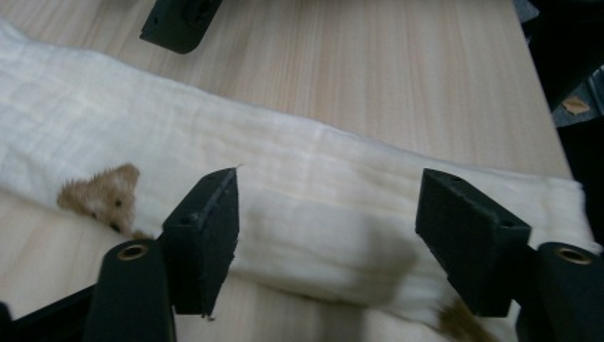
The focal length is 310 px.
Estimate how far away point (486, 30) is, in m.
0.202
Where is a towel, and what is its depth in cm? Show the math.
Position in the image: (94, 116)
Opposite edges: (258, 281), (304, 118)
Span in the image = sqrt((304 - 258)**2 + (281 - 118)**2) = 169 px
Real span ~ 8.2 cm
Depth = focal length * real span / span in the image = 310 * 8.2 / 169 = 15.0 cm
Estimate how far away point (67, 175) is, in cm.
13.6
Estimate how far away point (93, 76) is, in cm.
15.9
